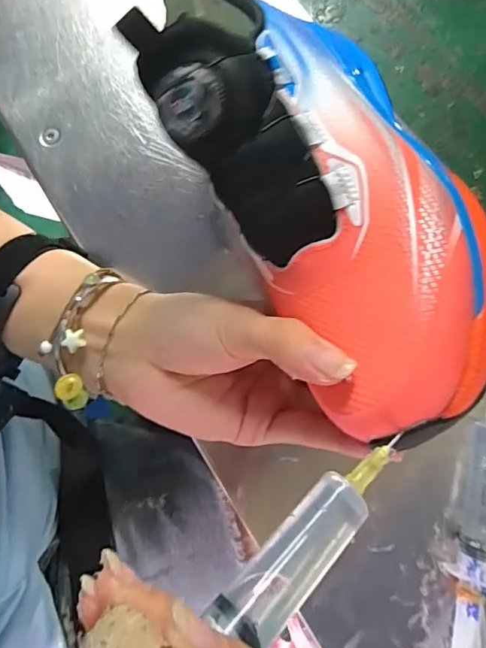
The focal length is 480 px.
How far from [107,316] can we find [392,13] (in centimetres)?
32.8

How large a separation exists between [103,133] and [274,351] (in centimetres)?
22.2

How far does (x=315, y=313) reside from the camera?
0.201 meters

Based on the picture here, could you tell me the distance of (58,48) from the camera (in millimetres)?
319

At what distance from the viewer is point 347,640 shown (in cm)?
30.9

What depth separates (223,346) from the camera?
217 mm

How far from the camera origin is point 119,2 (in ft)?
1.069

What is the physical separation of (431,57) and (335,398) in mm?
300

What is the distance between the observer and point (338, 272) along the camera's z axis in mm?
193

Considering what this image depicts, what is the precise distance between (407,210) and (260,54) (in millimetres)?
91

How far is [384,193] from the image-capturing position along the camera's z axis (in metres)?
0.191

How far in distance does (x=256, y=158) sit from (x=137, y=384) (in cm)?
12.4

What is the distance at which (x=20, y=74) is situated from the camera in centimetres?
32.1

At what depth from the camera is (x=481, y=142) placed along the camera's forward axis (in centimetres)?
33.5

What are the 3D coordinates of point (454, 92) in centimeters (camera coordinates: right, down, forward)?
(16.4, -18.2, 33.5)

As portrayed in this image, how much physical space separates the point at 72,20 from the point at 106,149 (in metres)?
0.116

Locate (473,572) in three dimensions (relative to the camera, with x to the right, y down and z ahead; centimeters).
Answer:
(11.9, 11.9, 29.1)

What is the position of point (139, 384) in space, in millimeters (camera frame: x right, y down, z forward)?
(-50, 23, 243)
